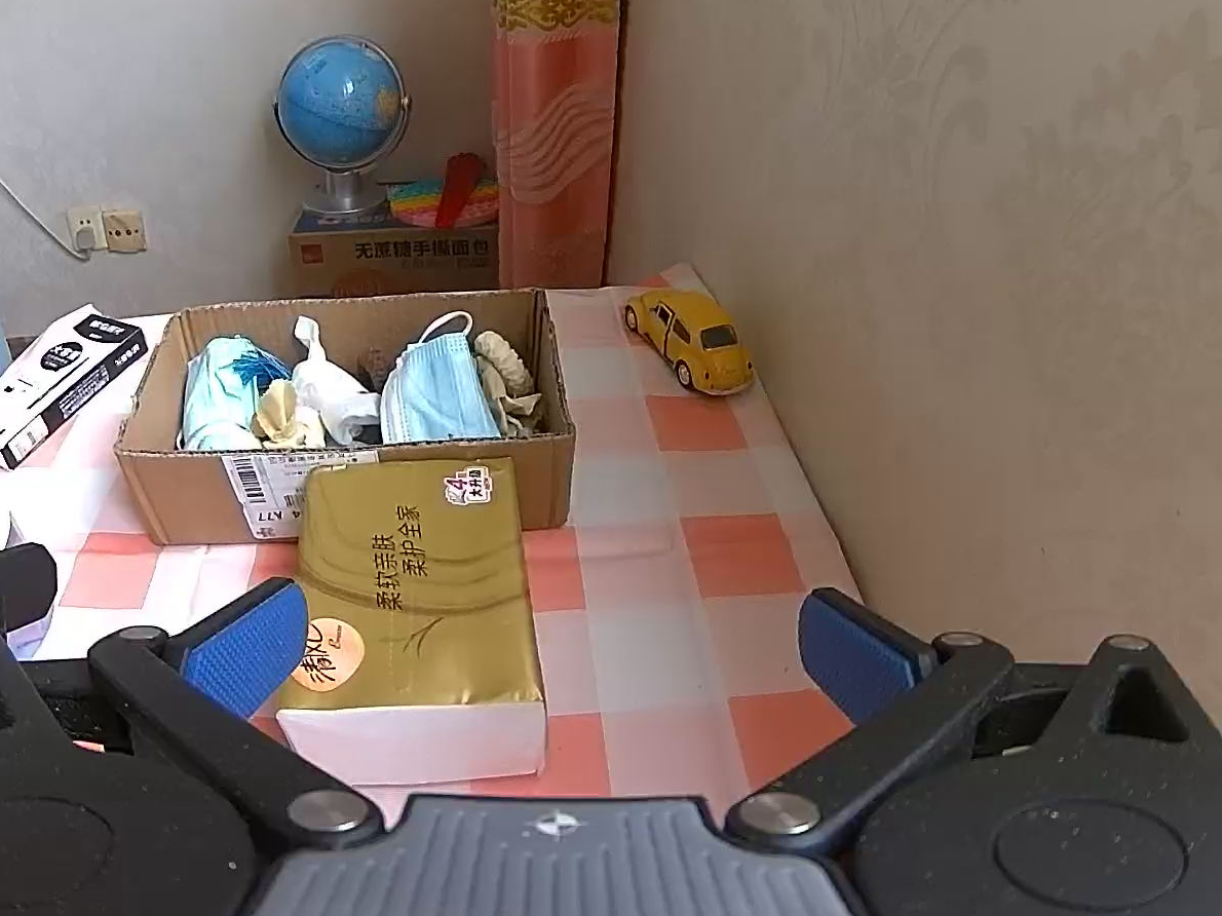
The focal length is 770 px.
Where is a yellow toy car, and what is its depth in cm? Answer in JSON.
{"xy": [689, 341], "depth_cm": 49.3}
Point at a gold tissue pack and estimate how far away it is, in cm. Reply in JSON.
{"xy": [413, 592], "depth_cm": 28.4}
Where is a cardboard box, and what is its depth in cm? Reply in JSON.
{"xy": [192, 499], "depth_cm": 34.9}
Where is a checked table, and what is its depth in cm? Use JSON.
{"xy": [715, 418], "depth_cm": 47.6}
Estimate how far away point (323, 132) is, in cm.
106.7
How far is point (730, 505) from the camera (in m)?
0.41
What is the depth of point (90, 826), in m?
0.05
